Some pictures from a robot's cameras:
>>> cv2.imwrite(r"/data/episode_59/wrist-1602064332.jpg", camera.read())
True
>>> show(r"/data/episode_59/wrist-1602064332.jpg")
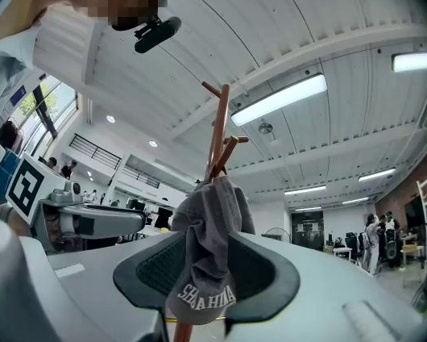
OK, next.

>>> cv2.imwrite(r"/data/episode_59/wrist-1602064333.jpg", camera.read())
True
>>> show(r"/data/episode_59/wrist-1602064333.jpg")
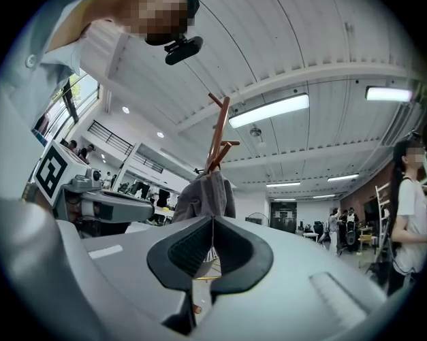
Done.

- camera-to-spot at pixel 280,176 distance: 3.7 m.
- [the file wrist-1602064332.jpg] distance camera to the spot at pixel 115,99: 1.7 m.
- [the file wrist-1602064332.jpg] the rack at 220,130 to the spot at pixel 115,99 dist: 2.7 m.
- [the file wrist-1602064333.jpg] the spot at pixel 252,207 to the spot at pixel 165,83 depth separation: 3.8 m.
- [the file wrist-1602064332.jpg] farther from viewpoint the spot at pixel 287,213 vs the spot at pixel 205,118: The spot at pixel 287,213.
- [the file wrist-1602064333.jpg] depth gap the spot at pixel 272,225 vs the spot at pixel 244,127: 3.8 m.
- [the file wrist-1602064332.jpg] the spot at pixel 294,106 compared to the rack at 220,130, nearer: The rack at 220,130.
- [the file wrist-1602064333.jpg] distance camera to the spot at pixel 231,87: 1.3 m.
